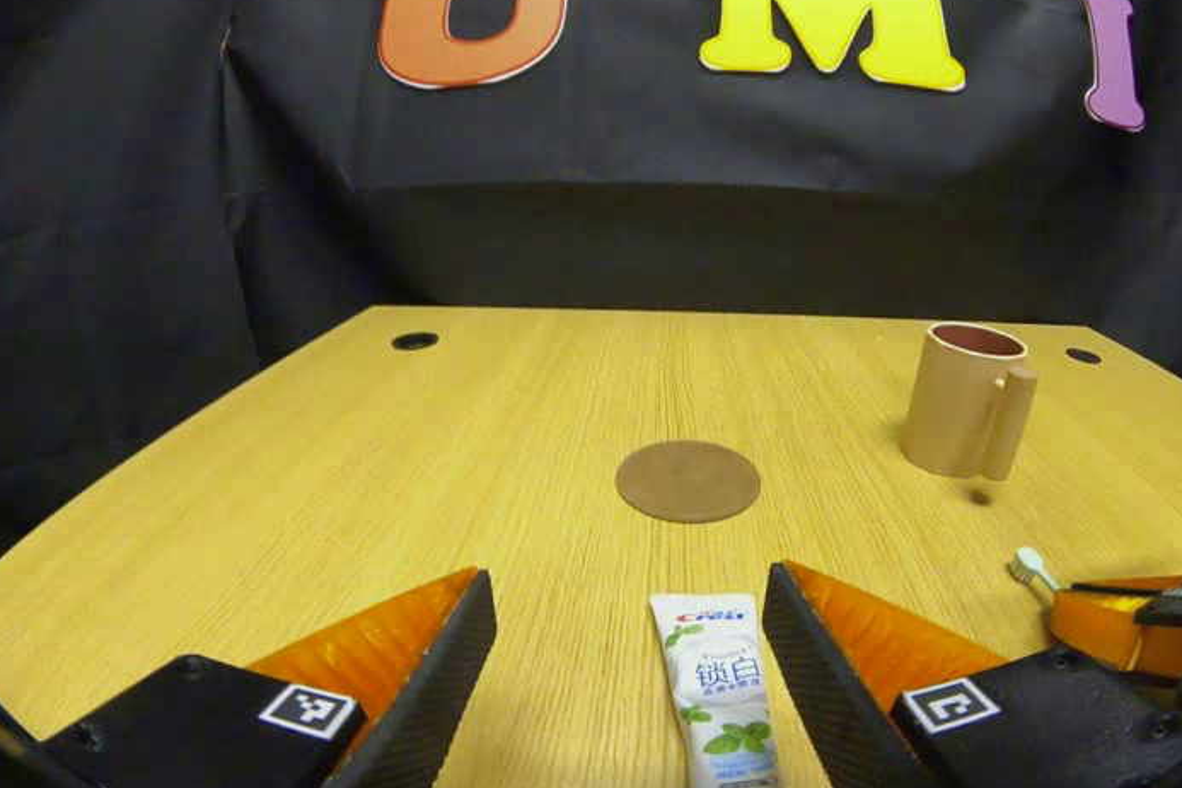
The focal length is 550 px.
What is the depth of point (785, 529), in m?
0.277
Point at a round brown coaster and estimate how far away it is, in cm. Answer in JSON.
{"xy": [688, 481], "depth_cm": 32.0}
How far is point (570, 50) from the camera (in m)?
0.541
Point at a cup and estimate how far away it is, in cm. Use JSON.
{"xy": [969, 399], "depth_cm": 29.0}
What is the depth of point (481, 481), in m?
0.316
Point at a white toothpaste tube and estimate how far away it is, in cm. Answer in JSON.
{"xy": [722, 727], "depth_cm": 14.9}
